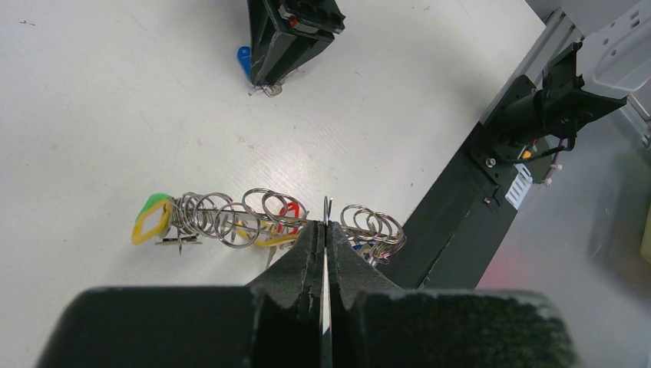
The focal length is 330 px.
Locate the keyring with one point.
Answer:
(229, 218)

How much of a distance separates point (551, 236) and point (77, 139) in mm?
607

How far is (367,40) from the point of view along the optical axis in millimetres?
440

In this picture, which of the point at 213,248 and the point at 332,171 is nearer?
the point at 213,248

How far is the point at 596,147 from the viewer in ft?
1.892

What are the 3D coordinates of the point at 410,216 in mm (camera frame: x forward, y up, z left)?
(412, -37, -100)

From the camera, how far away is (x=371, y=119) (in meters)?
0.417

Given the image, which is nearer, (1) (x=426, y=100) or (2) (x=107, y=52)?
(2) (x=107, y=52)

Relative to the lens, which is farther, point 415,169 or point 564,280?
point 564,280

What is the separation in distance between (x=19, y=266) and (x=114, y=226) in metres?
0.072

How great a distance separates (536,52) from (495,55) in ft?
0.329

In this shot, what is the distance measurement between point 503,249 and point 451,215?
9.8cm

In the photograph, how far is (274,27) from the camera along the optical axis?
0.305 meters

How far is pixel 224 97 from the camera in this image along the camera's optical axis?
14.10 inches

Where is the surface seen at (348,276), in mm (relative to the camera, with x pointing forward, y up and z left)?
(84, -23, -5)

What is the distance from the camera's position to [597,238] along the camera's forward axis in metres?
0.531

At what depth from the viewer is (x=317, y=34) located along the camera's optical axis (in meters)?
0.310

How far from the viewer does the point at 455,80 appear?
481 mm
